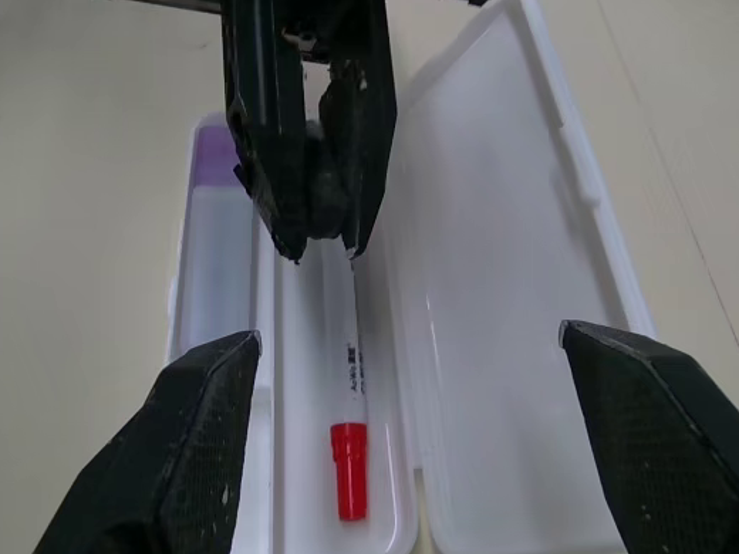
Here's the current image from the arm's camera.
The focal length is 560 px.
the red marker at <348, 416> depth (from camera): 20.4 centimetres
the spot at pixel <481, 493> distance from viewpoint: 18.0 centimetres
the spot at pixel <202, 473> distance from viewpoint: 6.8 centimetres
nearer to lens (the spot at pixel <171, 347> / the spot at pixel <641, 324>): the spot at pixel <641, 324>
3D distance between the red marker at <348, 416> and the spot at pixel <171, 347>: 7.2 centimetres
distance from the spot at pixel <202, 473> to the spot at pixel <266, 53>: 10.6 centimetres
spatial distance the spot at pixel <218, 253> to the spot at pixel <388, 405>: 9.1 centimetres
